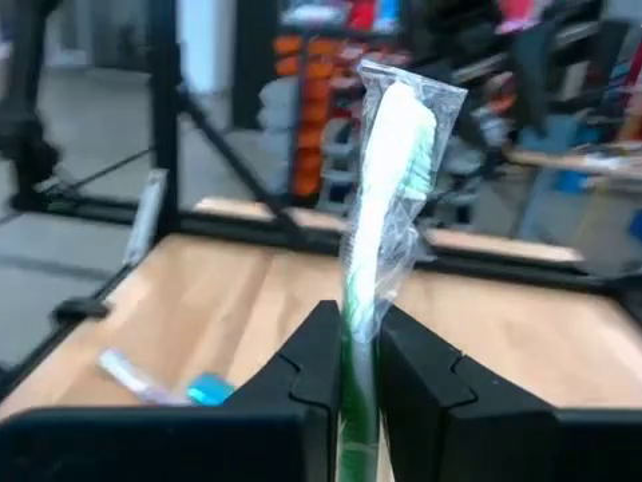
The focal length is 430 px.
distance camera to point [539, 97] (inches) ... 11.5
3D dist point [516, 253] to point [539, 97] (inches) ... 21.6
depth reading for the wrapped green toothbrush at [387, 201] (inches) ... 3.9
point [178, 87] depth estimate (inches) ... 24.4
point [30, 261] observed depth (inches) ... 83.5
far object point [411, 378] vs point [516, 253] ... point [516, 253]
